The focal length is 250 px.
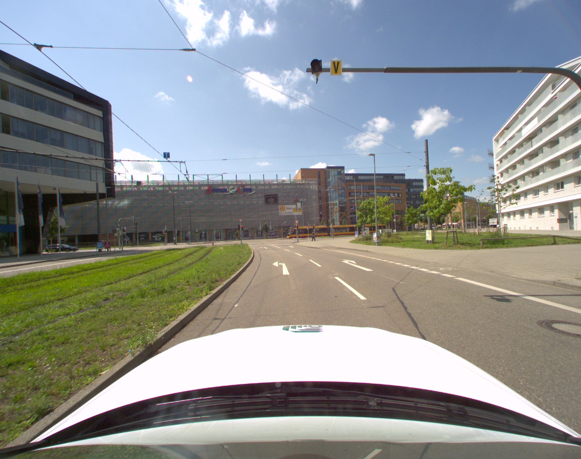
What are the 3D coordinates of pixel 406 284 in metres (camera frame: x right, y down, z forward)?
(3.33, 1.54, 6.87)

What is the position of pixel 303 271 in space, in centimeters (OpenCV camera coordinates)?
(53, 171, 1012)

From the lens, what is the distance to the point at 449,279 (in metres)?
7.34

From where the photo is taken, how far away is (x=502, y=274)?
25.7 feet

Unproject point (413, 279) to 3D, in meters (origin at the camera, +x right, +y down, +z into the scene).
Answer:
(3.93, 1.56, 7.69)

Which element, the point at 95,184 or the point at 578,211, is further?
the point at 95,184

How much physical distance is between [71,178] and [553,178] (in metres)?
63.7

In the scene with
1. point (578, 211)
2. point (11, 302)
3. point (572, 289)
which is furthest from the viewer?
point (578, 211)

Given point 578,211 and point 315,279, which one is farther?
point 578,211

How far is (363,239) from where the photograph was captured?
3247cm

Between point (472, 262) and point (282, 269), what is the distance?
8.24 m

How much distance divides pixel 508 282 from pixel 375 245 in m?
16.8

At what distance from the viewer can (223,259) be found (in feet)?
49.9

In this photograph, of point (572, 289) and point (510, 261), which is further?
point (510, 261)

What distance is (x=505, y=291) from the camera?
5820mm

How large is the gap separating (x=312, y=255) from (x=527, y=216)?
155 feet

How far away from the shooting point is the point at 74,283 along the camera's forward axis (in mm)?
8478

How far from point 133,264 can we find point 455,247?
21.0 metres

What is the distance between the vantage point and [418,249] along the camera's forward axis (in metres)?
17.4

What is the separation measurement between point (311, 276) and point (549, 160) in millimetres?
43323

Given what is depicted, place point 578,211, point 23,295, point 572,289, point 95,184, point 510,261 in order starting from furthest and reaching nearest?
point 95,184 → point 578,211 → point 510,261 → point 23,295 → point 572,289

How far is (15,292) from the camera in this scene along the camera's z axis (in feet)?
24.4

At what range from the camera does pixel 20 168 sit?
96.0 ft
